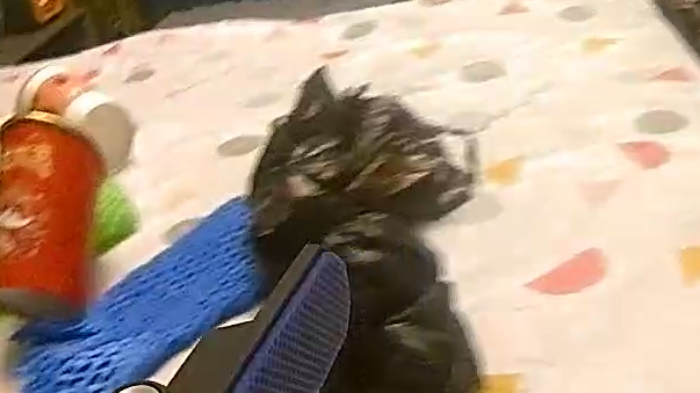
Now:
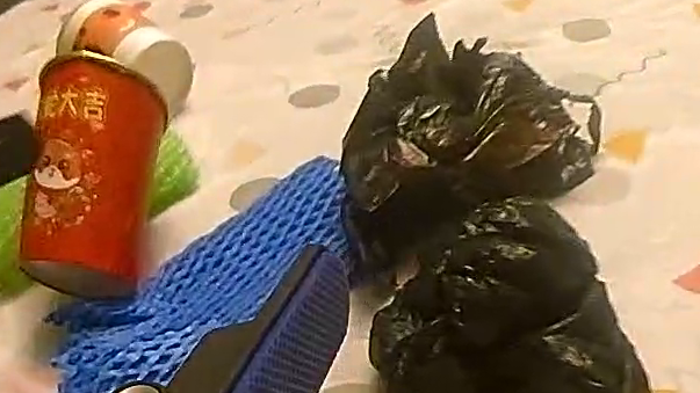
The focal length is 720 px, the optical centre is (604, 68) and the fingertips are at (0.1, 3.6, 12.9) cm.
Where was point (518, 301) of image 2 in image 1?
[368, 297]
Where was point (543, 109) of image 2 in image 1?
[419, 143]
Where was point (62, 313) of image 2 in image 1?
[23, 332]
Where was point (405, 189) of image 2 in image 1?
[295, 216]
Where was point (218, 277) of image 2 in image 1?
[152, 298]
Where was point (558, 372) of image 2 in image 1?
[398, 355]
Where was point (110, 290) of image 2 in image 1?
[63, 312]
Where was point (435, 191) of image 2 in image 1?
[320, 216]
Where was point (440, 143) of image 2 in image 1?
[325, 175]
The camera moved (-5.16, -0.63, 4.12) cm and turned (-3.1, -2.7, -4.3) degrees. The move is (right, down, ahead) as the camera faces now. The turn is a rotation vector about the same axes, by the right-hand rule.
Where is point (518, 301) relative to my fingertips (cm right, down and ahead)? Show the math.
Same point in image 1: (368, 297)
Lens distortion: too large to triangulate
Estimated depth ≈ 19.9 cm
Right of the camera ≈ -2.5 cm
Down from the camera ≈ 6.7 cm
From the fingertips = (right, down, depth) - fingertips = (-2.5, 6.7, 19.9) - (0.1, 3.6, 12.9) = (-2.6, 3.1, 7.0) cm
Between the fingers? no
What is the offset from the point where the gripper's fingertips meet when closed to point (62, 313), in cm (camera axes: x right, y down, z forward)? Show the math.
Same point in image 1: (23, 332)
Lens distortion: too large to triangulate
Estimated depth ≈ 20.7 cm
Right of the camera ≈ -21.0 cm
Down from the camera ≈ 9.5 cm
From the fingertips = (right, down, depth) - fingertips = (-21.0, 9.5, 20.7) - (0.1, 3.6, 12.9) = (-21.1, 5.9, 7.8) cm
Between the fingers? no
